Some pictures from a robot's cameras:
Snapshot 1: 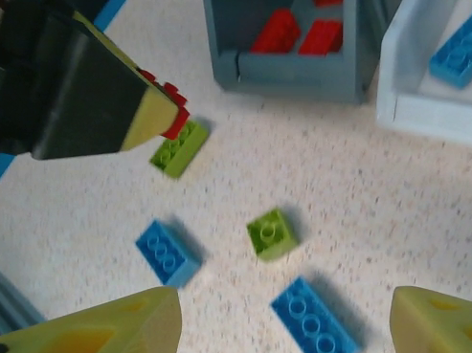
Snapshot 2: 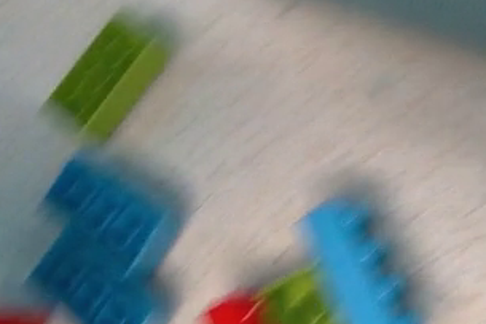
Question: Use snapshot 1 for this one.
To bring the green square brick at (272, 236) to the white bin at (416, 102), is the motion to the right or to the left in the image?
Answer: Right.

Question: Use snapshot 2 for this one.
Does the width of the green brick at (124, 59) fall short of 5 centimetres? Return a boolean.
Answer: True

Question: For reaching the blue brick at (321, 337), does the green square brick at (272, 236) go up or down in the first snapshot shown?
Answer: Down.

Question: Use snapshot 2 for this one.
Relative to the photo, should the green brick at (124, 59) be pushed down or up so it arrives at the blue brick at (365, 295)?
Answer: Down.

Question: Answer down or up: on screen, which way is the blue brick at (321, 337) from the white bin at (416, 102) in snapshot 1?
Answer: Down.

